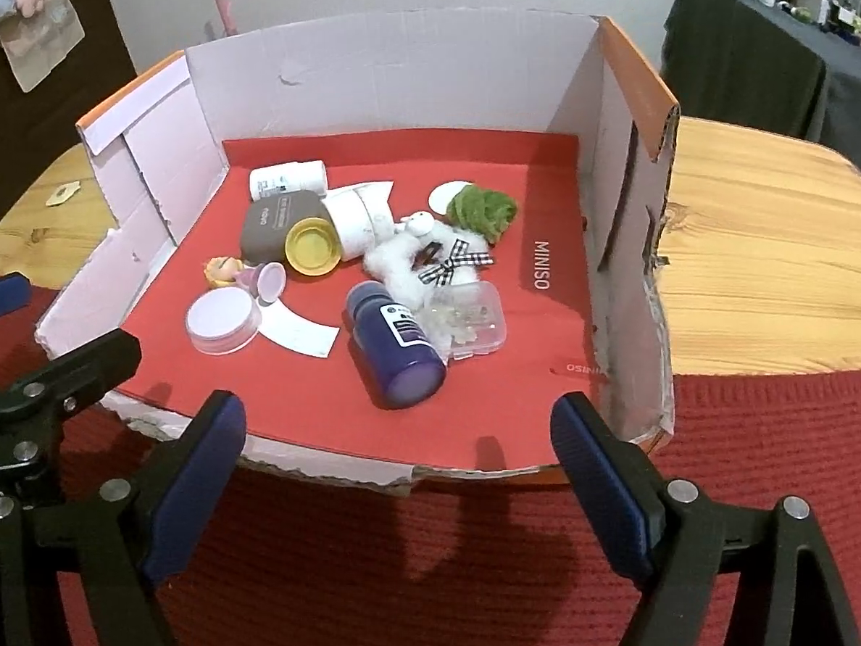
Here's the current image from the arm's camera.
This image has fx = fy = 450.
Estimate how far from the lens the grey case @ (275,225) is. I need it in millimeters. about 250 millimeters
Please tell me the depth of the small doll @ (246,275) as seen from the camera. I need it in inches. about 9.1 inches
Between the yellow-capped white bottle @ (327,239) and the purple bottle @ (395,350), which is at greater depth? the yellow-capped white bottle
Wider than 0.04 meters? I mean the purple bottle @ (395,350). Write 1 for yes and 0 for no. 0
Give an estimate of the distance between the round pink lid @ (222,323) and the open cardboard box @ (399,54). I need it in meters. about 0.186 meters
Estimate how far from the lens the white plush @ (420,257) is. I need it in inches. about 8.9 inches
